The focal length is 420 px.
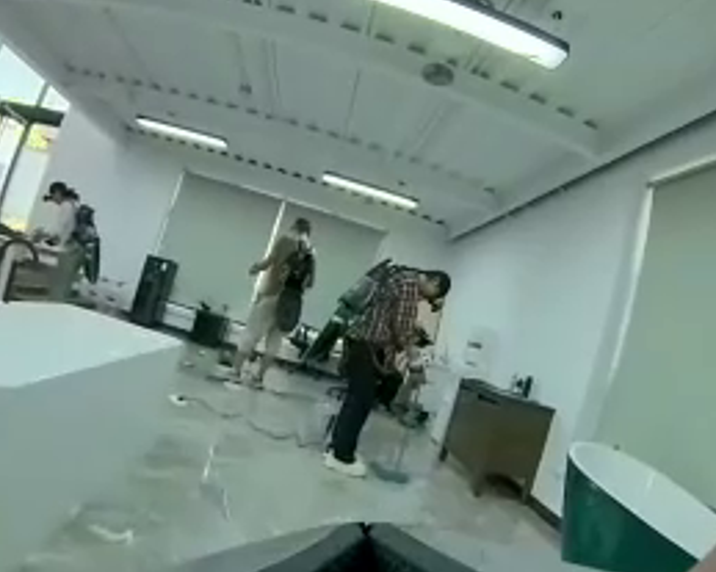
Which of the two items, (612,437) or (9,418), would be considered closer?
(9,418)

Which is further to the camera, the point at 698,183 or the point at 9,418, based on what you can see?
the point at 698,183

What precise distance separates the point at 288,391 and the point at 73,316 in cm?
305.8

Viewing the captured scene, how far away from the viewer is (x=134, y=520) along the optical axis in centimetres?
129.5

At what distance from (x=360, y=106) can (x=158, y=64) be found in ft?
7.300

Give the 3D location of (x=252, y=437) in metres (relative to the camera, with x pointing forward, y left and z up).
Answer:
(2.691, 0.722, -1.031)

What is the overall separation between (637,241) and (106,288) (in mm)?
5958

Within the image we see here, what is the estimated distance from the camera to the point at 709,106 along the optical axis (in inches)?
78.45

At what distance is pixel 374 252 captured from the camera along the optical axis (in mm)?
5440

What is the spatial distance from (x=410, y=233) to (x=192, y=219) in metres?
2.848

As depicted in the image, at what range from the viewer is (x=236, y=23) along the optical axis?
2751 millimetres

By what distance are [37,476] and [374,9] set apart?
3052mm

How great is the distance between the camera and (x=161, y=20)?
3.220m

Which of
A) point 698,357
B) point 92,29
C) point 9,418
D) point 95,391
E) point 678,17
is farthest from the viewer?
point 92,29

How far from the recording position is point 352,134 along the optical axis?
4627mm

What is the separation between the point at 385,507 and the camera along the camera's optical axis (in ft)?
7.096

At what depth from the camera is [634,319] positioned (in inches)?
103.64

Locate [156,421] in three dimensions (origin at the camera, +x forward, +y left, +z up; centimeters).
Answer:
(195.8, 104.1, -68.1)

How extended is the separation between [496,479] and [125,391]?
110.66 inches

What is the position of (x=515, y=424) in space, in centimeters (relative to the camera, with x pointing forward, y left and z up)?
(289.7, -118.0, -102.0)

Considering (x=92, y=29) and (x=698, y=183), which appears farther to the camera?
(x=92, y=29)

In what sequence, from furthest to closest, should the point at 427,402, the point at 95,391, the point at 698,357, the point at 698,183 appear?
the point at 427,402
the point at 698,183
the point at 698,357
the point at 95,391

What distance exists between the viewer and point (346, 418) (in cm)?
258.0
